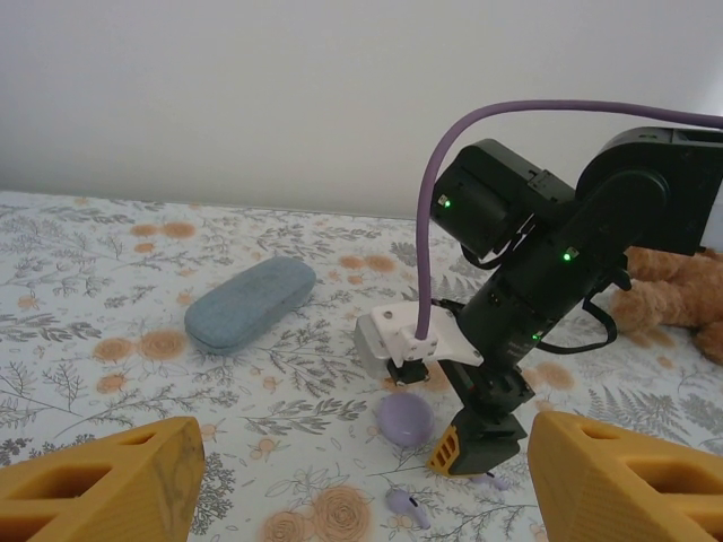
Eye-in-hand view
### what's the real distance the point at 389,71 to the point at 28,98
48.0 cm

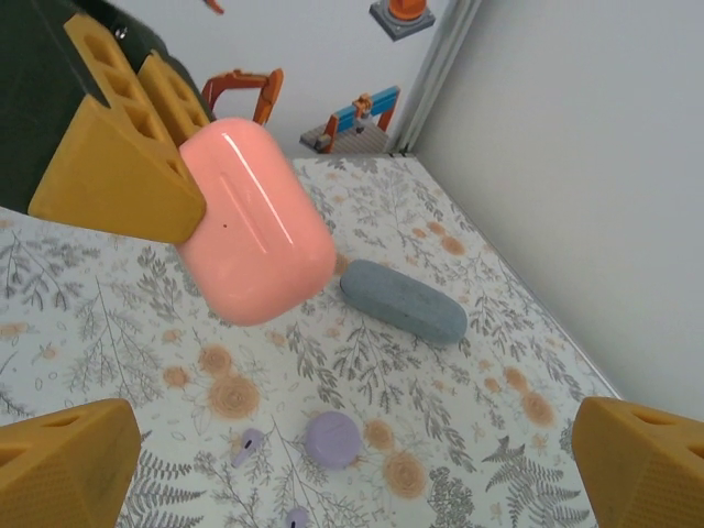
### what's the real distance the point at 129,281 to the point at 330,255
39.7 cm

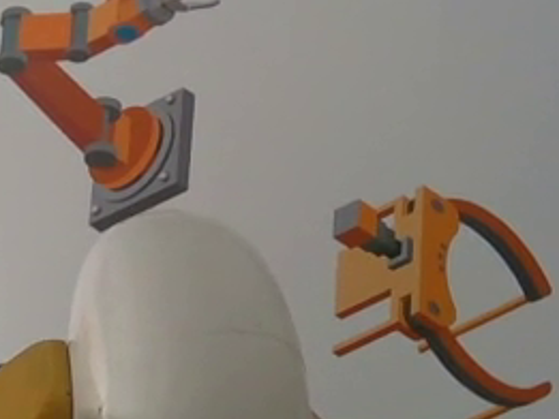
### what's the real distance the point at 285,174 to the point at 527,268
18.2 cm

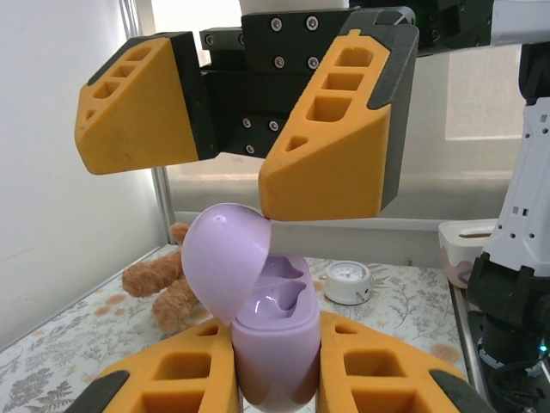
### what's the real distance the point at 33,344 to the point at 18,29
57.4 cm

